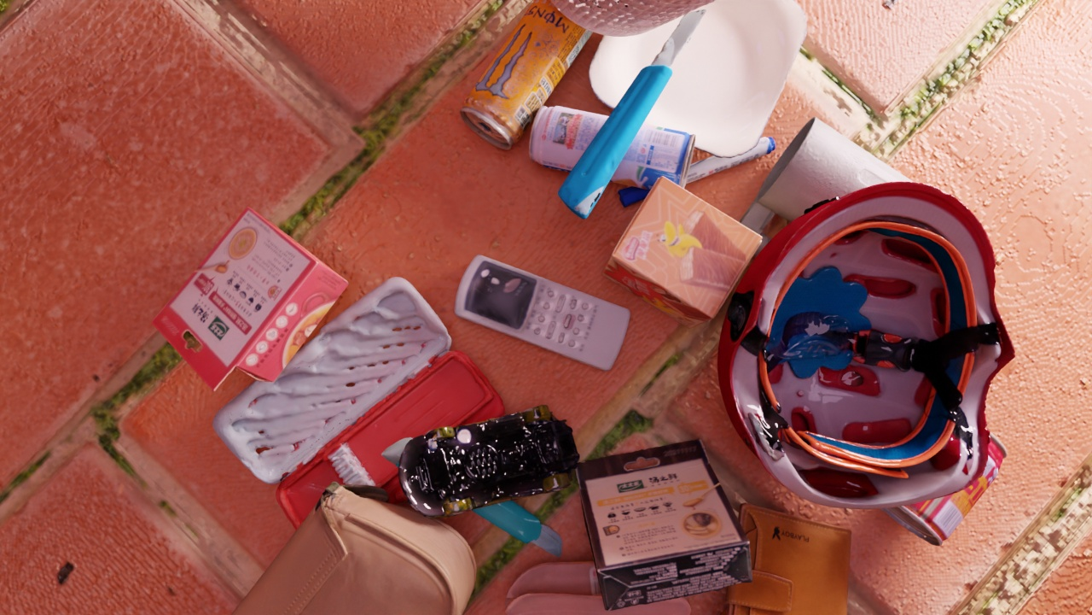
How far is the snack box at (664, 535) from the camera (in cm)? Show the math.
Endpoints: (590, 544), (736, 515)
Real size: about 11.9 cm
Size in pixels = sqrt((736 - 590)^2 + (544 - 515)^2) = 149 px
Focal length: about 780 px
Distance = focal length * real size / size in pixels = 780 * 11.9 / 149 = 62.3 cm
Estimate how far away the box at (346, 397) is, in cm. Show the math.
Endpoints: (256, 476), (447, 329)
Real size: about 20.1 cm
Size in pixels = sqrt((447 - 256)^2 + (476 - 329)^2) = 241 px
Distance = focal length * real size / size in pixels = 780 * 20.1 / 241 = 65.1 cm
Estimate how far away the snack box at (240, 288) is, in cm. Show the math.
Endpoints: (302, 246), (195, 371)
Real size: about 13.5 cm
Size in pixels = sqrt((302 - 195)^2 + (371 - 246)^2) = 165 px
Distance = focal length * real size / size in pixels = 780 * 13.5 / 165 = 63.8 cm
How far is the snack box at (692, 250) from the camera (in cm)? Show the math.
Endpoints: (629, 222), (735, 286)
Real size: about 10.3 cm
Size in pixels = sqrt((735 - 629)^2 + (286 - 222)^2) = 124 px
Distance = focal length * real size / size in pixels = 780 * 10.3 / 124 = 64.8 cm
